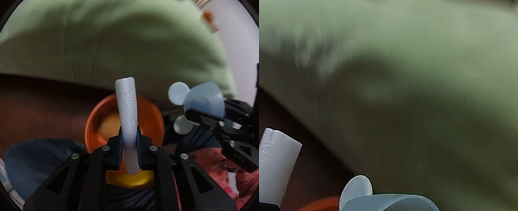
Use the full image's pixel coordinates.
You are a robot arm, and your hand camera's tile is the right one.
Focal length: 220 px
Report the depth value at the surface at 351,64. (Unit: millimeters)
174 mm.
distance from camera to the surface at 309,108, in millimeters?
295 mm.
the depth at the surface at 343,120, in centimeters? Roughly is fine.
22 cm.
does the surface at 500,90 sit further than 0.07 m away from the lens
Yes.
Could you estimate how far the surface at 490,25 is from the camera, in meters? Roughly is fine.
0.16 m.
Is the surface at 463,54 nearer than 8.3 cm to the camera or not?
No.
